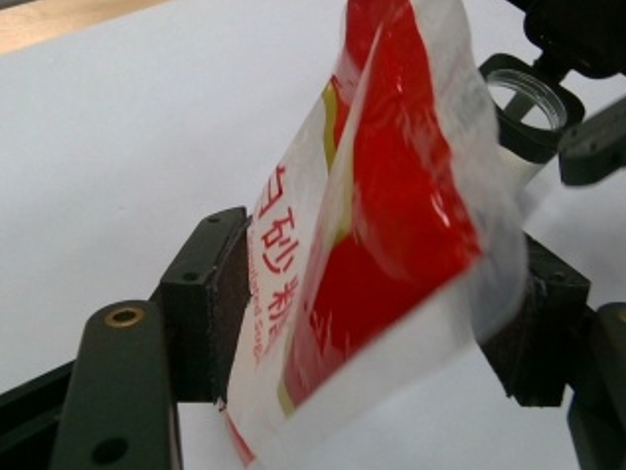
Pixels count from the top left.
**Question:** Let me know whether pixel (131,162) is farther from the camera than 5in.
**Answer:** Yes

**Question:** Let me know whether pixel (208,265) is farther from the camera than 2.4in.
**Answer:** Yes

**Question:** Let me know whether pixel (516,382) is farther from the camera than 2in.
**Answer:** Yes

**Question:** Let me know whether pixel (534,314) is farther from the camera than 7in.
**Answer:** No

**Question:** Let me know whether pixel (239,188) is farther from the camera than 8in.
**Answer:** Yes

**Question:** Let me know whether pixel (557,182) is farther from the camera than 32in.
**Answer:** No

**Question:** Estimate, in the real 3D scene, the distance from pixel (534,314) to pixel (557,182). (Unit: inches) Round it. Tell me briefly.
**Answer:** About 14in.

